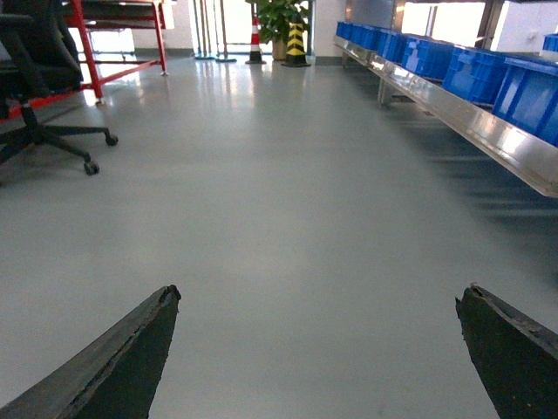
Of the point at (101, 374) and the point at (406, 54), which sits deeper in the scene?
The point at (406, 54)
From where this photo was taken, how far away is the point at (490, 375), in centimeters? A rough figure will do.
9 cm
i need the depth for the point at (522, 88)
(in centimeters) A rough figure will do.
94 cm
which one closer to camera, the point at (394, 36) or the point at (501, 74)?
The point at (501, 74)
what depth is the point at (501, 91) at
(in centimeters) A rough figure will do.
102 cm
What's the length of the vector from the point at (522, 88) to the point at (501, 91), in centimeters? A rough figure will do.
8 cm
